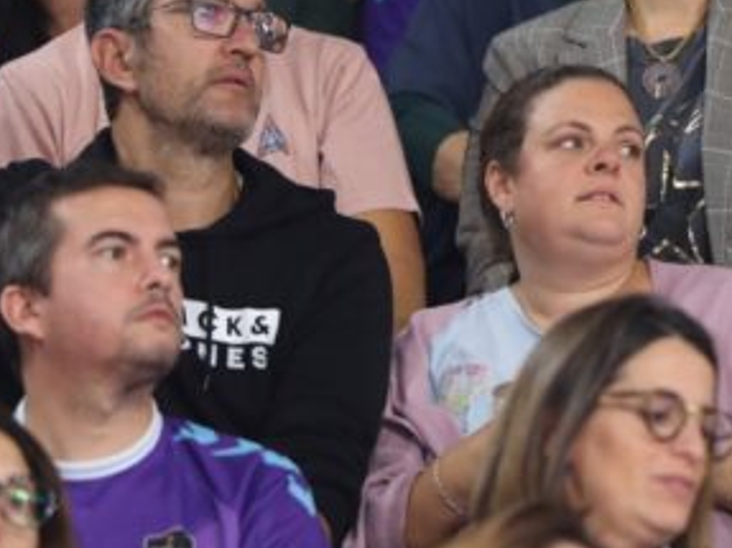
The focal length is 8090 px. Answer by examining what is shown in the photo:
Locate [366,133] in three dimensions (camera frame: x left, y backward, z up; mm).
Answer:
(0, -14561, 252)

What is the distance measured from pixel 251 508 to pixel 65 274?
1.75 ft

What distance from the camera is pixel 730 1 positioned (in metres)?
14.4

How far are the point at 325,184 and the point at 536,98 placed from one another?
1.43m

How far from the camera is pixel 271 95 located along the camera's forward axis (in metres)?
14.6

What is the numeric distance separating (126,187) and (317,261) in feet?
3.50

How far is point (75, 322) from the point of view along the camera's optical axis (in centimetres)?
1200

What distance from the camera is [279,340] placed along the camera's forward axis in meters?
13.1

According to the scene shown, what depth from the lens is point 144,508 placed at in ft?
38.5

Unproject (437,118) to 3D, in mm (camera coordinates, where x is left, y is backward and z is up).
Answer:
(-136, -15380, 296)

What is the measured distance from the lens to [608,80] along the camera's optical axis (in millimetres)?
13119

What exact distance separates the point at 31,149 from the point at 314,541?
2699 millimetres

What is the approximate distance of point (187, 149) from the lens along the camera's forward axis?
44.1 feet

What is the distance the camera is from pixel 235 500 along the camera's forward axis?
1180 cm

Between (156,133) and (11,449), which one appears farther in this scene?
(156,133)

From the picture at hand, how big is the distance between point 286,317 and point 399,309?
1131 millimetres

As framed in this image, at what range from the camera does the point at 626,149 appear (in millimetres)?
12909

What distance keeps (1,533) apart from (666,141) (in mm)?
3611

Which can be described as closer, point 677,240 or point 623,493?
point 623,493

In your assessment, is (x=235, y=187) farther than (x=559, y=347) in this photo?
Yes

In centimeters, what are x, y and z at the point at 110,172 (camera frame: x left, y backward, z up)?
(39, -1227, 15)
